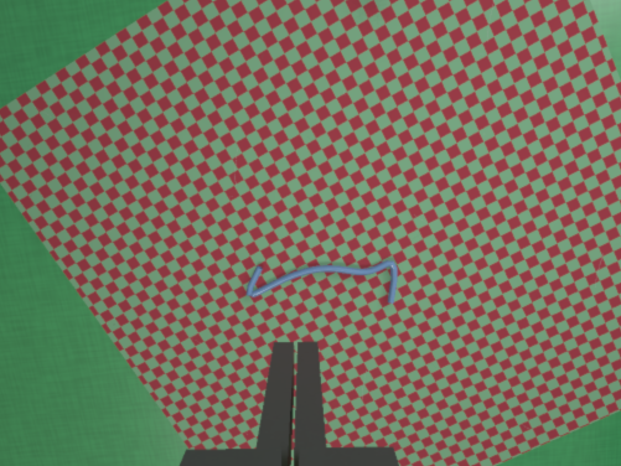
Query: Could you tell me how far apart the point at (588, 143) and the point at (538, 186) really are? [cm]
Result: About 4.2 cm, straight-line.
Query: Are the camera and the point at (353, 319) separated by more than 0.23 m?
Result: yes
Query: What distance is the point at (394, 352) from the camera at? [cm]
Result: Roughly 30.4 cm from the viewpoint.
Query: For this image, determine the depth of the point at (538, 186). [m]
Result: Maybe 0.276 m.
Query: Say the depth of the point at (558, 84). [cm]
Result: 26.3 cm from the camera.
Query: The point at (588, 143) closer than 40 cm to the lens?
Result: yes
